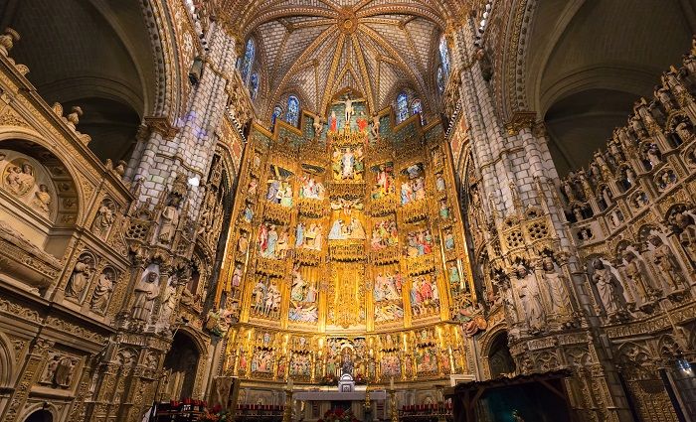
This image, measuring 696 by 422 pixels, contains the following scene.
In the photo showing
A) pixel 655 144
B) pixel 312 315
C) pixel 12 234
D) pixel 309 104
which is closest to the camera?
pixel 12 234

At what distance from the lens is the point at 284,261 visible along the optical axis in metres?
20.4

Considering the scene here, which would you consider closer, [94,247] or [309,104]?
[94,247]

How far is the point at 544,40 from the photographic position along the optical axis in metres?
15.1

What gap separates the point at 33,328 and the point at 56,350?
3.33 ft

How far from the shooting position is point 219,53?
18156mm

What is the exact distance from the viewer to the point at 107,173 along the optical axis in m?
11.0

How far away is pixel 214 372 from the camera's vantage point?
15.9m

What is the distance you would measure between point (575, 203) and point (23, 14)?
71.0ft

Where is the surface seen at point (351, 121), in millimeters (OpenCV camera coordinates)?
(270, -6941, 28672)

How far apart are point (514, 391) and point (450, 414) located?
5279mm

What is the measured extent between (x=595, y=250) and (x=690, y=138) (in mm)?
4095

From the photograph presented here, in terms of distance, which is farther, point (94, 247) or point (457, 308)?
point (457, 308)

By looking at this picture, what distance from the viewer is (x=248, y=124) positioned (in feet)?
74.4

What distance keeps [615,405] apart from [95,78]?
22.3 meters

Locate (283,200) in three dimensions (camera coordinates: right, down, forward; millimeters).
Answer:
(-3941, -672, 22719)

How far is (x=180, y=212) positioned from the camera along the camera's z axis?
13.2 m

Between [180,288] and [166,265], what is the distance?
1309 mm

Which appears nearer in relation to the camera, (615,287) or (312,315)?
(615,287)

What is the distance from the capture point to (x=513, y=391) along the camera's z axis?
30.1 ft

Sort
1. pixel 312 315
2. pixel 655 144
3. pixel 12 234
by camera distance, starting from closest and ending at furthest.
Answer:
pixel 12 234
pixel 655 144
pixel 312 315

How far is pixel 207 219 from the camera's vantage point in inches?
659

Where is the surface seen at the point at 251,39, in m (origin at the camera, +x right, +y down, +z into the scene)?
(-6.78, -12.03, 25.84)
